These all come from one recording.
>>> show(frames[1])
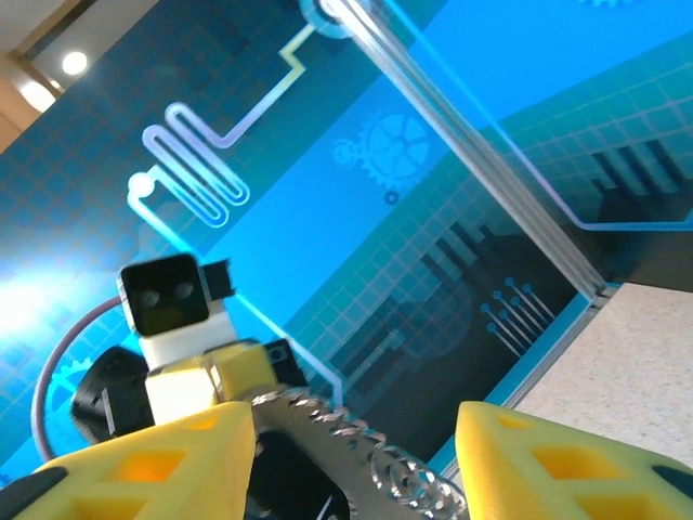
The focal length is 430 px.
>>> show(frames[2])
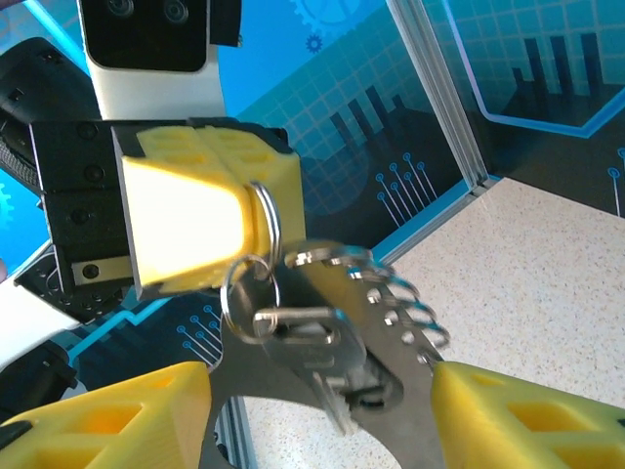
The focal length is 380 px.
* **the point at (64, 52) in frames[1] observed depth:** 214.6 centimetres
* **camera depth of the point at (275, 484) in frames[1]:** 15.3 centimetres
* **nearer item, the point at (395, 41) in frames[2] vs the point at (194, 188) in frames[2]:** the point at (194, 188) in frames[2]
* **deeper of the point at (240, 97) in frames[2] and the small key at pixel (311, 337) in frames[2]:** the point at (240, 97) in frames[2]
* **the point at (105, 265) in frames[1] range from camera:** 71.5 centimetres
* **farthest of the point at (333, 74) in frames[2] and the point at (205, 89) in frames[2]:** the point at (333, 74) in frames[2]
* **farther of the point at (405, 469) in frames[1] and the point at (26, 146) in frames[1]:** the point at (26, 146) in frames[1]
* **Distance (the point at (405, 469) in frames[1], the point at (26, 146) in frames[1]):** 80.3 centimetres
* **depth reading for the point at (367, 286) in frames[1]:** 81.1 centimetres
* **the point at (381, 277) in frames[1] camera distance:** 81.4 centimetres
